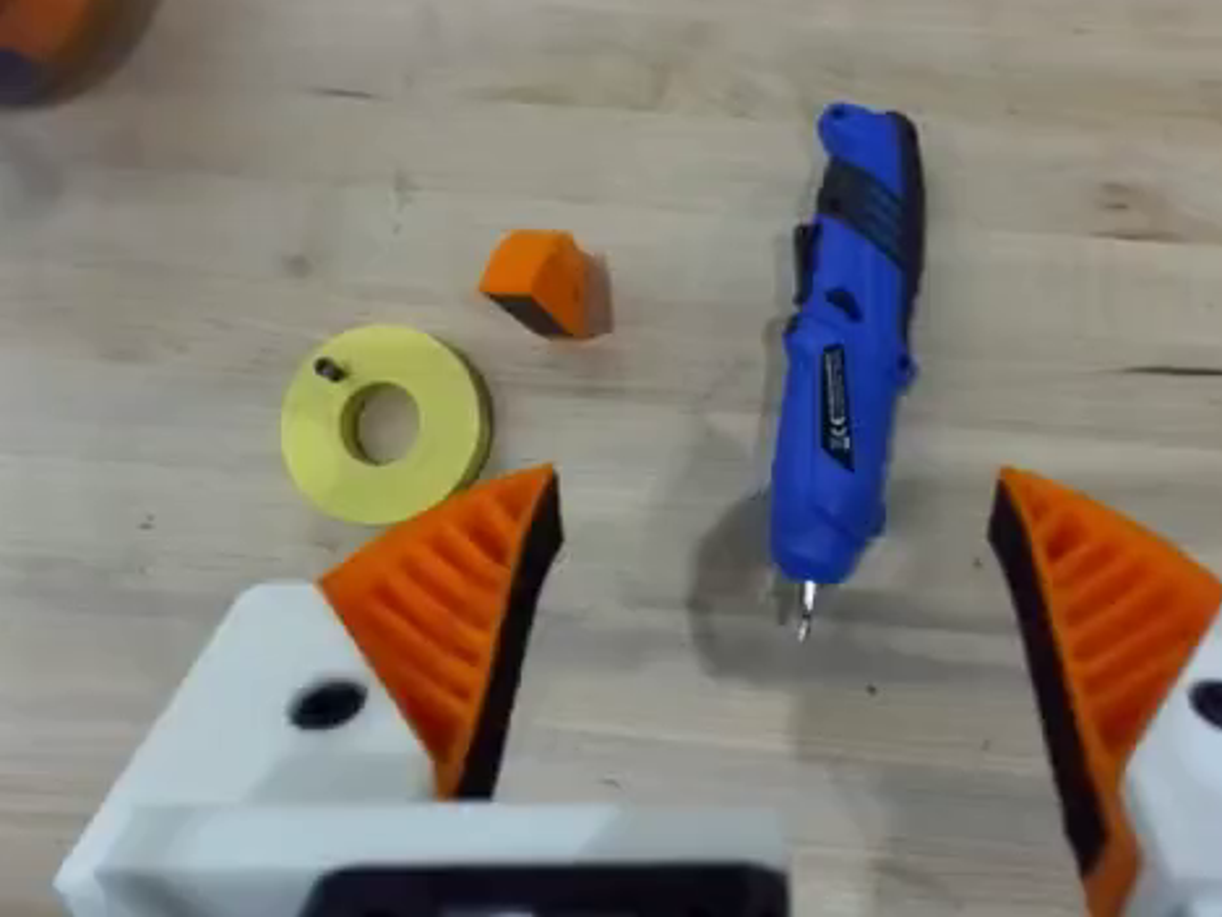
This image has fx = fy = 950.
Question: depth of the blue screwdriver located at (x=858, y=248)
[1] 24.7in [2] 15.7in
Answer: [2] 15.7in

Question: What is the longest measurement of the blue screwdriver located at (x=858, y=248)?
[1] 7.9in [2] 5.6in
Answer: [1] 7.9in

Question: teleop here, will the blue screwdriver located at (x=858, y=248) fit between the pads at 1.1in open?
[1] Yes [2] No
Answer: [2] No

